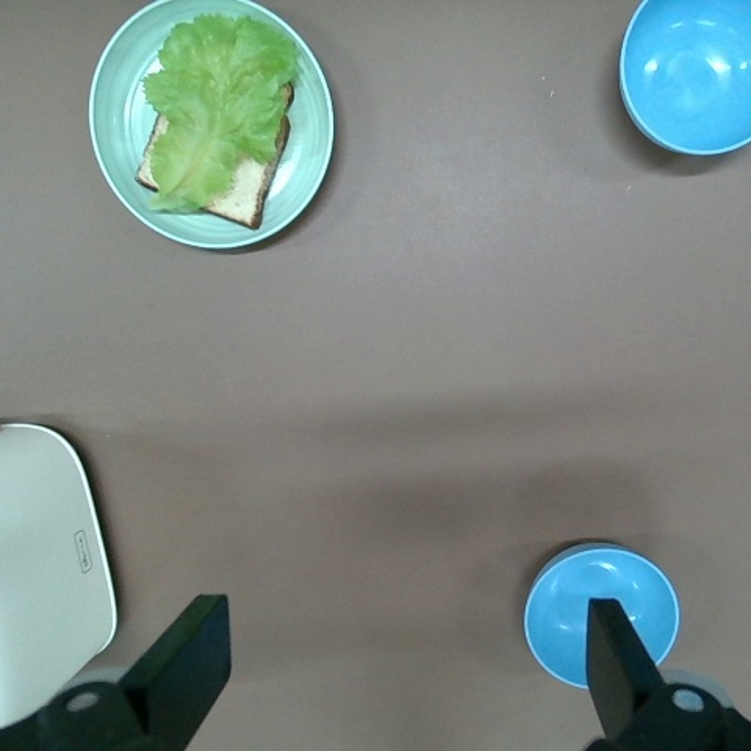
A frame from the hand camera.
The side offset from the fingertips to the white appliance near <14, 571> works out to 31 cm left.
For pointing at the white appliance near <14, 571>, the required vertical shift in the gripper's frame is down.
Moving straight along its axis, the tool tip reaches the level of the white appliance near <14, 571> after 27 cm.
